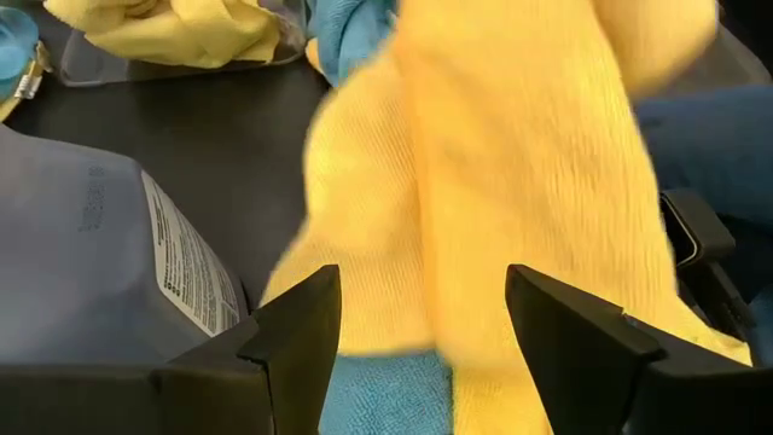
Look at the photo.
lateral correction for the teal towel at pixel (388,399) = left
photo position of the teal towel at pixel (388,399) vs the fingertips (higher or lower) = lower
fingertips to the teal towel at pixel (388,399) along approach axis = 0.041 m
